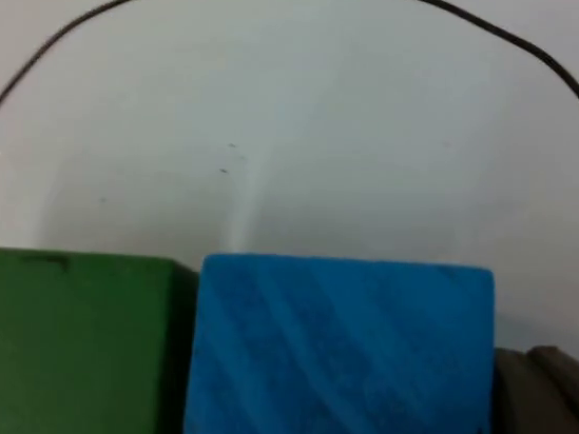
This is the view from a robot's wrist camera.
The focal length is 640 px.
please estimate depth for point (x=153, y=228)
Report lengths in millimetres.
166 mm

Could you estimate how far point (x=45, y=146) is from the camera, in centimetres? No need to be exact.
17 cm

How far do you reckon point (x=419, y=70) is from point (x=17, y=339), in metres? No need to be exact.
0.11 m

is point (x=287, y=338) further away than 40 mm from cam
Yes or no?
yes

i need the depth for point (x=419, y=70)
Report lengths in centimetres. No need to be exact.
17 cm

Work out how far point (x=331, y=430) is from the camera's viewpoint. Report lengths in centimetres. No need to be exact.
10 cm

